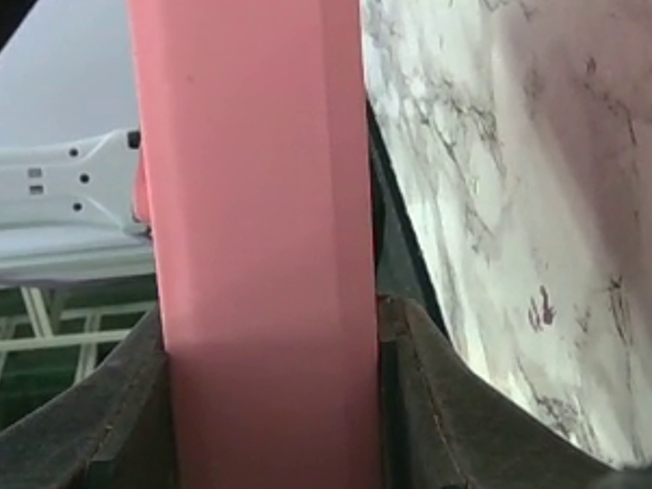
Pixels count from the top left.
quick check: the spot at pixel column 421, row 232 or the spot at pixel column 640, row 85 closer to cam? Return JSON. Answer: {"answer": "spot at pixel column 640, row 85"}
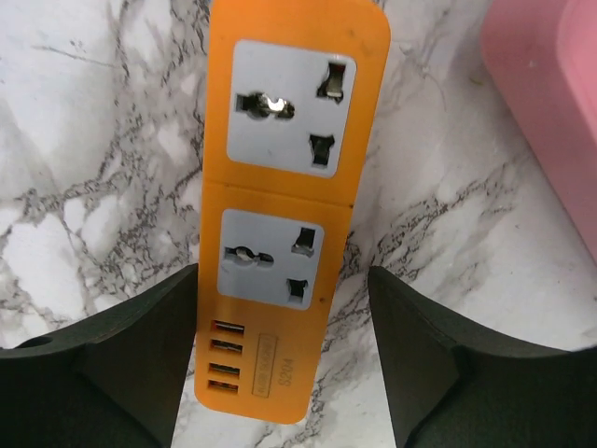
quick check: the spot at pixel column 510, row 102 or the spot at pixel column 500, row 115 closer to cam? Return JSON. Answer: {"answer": "spot at pixel column 510, row 102"}
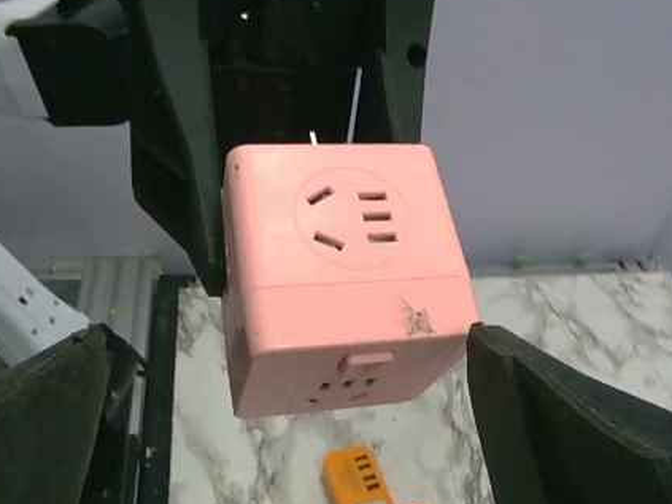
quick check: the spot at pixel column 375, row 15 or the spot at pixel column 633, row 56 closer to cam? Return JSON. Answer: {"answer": "spot at pixel column 375, row 15"}
